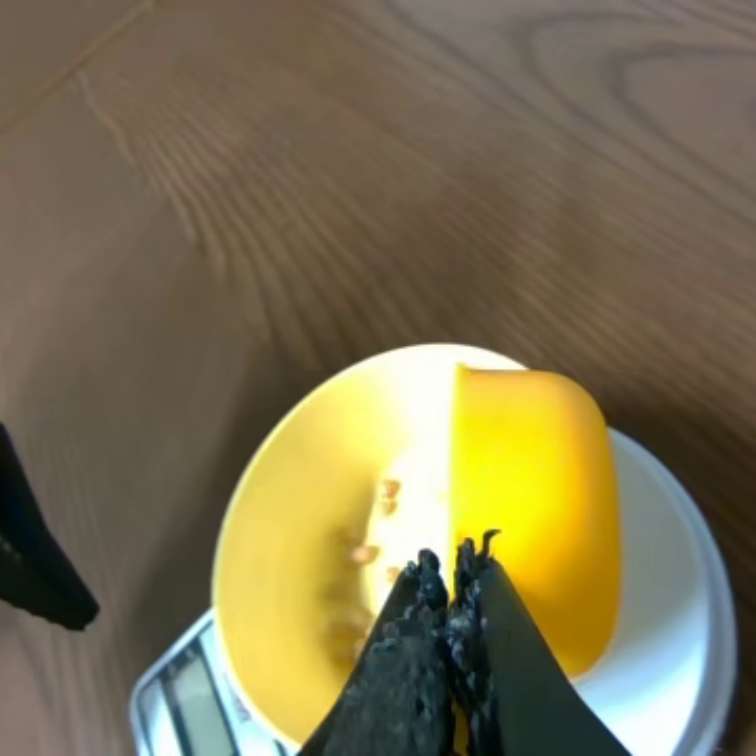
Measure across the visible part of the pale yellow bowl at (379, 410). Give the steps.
Actual span ≈ 11.2 cm
Opposite edges: (233, 685), (425, 345)
Span in the image = √((425 − 233)² + (685 − 345)²) = 390 px
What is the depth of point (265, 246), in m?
0.425
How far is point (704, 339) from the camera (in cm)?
27.1
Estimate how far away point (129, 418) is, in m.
0.394
